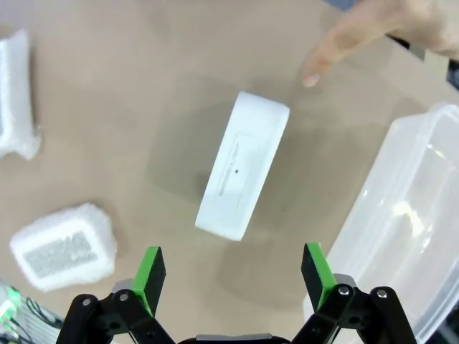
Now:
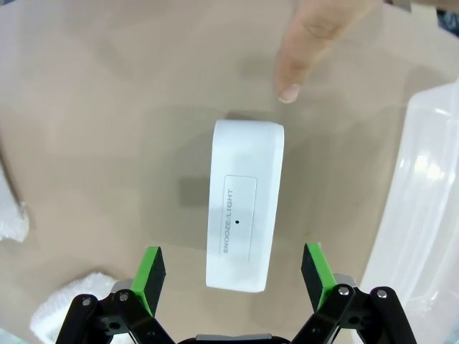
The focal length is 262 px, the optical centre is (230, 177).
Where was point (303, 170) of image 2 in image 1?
[292, 155]
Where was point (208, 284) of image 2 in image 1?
[196, 225]
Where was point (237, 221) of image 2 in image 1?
[236, 170]
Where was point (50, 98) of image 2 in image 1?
[96, 40]
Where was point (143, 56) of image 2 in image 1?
[189, 30]
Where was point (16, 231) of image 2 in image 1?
[27, 148]
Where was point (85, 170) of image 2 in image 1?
[110, 109]
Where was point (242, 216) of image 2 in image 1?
[242, 167]
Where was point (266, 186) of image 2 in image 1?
[265, 149]
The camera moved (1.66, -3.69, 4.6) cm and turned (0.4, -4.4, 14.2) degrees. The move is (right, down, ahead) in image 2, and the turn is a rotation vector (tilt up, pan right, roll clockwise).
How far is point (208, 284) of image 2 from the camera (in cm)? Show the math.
Same point in image 1: (196, 225)
Lens distortion: too large to triangulate
Estimated depth ≈ 19.4 cm
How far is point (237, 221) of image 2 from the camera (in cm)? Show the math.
Same point in image 1: (236, 170)
Lens distortion: small
Without the rotation = (236, 170) rotated by (-0.4, 4.4, -14.2) degrees = (254, 168)
Shift in y = 168 − 221 = -53 px
Pixels from centre = 168 − 177 = -9 px
Depth = (focal length × move down − pixels from centre × move ahead) ÷ shift = (262 × (-3.69) − (-9) × 4.6) ÷ (-53) = (-966.78 − (-41.4)) ÷ (-53) = -925.38 ÷ (-53) = 17.5 cm
